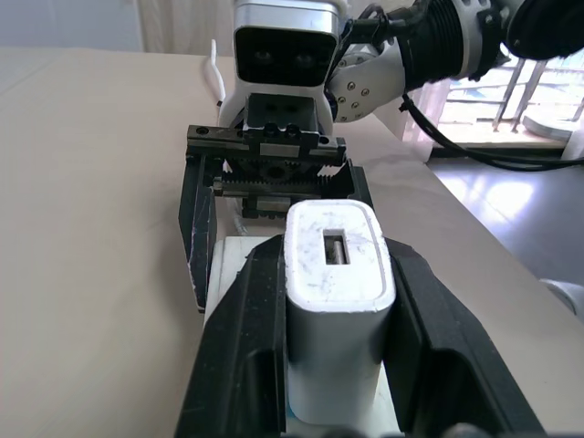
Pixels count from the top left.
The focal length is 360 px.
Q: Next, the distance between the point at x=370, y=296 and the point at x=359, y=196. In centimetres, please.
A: Taking depth into account, the point at x=370, y=296 and the point at x=359, y=196 are 9.7 cm apart.
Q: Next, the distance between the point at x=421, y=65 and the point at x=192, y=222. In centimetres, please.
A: Taking depth into account, the point at x=421, y=65 and the point at x=192, y=222 are 19.1 cm apart.
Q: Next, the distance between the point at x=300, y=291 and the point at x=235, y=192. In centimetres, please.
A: Taking depth into account, the point at x=300, y=291 and the point at x=235, y=192 are 11.9 cm apart.
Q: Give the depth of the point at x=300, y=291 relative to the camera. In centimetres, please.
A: The point at x=300, y=291 appears at a camera distance of 7.1 cm.
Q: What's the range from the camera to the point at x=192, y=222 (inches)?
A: The point at x=192, y=222 is at a depth of 5.8 in.
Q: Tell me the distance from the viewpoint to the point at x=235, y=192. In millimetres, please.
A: Seen from the camera, the point at x=235, y=192 lies at a depth of 183 mm.
